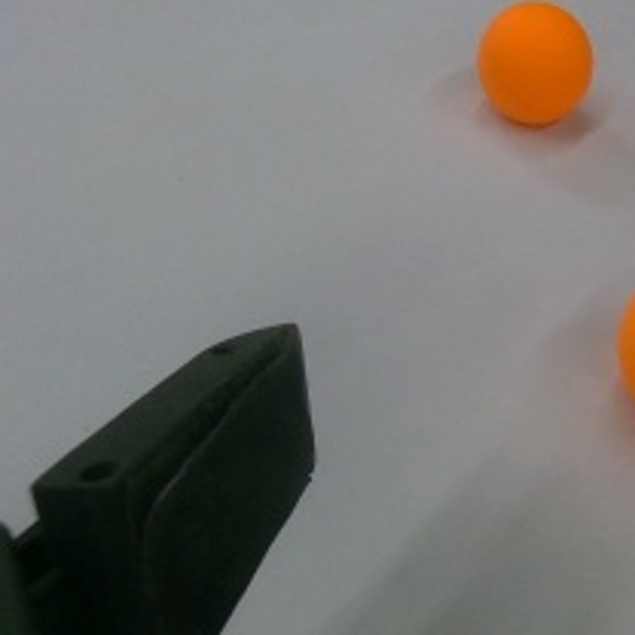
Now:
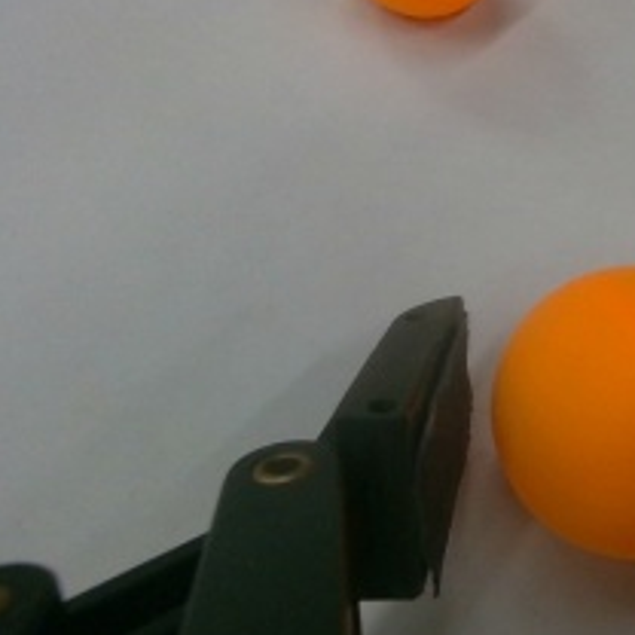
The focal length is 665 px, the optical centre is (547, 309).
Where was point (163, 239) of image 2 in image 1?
[361, 251]
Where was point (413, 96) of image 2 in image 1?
[524, 173]
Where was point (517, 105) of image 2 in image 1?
[596, 183]
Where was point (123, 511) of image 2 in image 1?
[347, 407]
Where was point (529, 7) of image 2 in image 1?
[602, 122]
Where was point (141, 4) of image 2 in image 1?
[336, 106]
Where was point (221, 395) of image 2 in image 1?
[406, 345]
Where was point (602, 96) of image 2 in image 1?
out of view
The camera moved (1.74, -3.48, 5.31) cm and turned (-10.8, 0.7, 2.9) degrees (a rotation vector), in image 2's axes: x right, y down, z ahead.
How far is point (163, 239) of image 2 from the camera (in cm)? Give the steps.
Same point in image 1: (361, 251)
Lens distortion: small
Corrected for the turn = (361, 251) rotated by (10.8, -0.7, -2.9) degrees = (340, 131)
Shift in x = 340 - 163 = 177 px
Pixels from centre = 340 - 547 = -207 px
Depth = (focal length * move right - pixels from centre * move ahead) / shift = (665 * 1.74 - (-207) * 5.31) / 177 = (1157.1 - (-1099.17)) / 177 = 2256.27 / 177 = 12.7 cm
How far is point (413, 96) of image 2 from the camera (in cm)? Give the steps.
Same point in image 1: (524, 173)
Lens distortion: small
Corrected for the turn = (524, 173) rotated by (10.8, -0.7, -2.9) degrees = (504, 37)
Shift in x = 504 - 413 = 91 px
Pixels from centre = 504 - 547 = -43 px
Depth = (focal length * move right - pixels from centre * move ahead) / shift = (665 * 1.74 - (-43) * 5.31) / 91 = (1157.1 - (-228.33)) / 91 = 1385.43 / 91 = 15.2 cm
